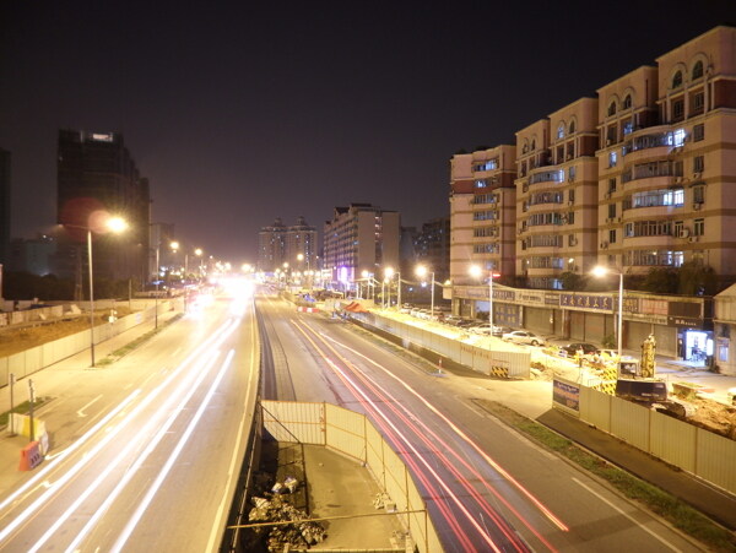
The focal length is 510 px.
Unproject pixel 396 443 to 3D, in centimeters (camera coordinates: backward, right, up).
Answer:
(-1878, 107, -620)

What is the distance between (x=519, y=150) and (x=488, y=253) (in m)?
14.1

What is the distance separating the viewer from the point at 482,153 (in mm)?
71312

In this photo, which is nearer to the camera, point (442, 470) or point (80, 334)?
point (442, 470)

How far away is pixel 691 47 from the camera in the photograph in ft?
128

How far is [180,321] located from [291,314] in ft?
53.4

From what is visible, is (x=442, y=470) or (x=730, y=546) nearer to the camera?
(x=730, y=546)

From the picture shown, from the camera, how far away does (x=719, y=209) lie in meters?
36.5

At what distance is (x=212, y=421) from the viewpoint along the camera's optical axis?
21047mm

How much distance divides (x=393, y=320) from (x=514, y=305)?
49.6 ft

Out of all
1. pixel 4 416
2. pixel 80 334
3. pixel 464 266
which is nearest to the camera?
pixel 4 416

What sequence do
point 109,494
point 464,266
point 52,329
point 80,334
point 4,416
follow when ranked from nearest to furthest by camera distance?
point 109,494 < point 4,416 < point 80,334 < point 52,329 < point 464,266

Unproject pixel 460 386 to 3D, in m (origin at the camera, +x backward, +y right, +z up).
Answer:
(-28.20, 5.17, -6.16)

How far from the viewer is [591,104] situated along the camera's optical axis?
51.8 meters

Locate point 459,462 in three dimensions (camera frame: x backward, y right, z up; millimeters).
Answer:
(-16891, 3056, -6235)

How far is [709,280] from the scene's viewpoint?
35.7 meters

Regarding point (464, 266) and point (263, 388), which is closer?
point (263, 388)

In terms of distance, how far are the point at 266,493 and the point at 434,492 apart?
502 centimetres

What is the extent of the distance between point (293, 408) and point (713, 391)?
72.3 ft

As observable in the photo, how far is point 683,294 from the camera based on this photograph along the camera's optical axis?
117 feet

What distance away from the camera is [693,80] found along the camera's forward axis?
38781mm

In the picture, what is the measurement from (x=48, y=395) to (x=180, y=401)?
278 inches

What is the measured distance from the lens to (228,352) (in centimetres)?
3819
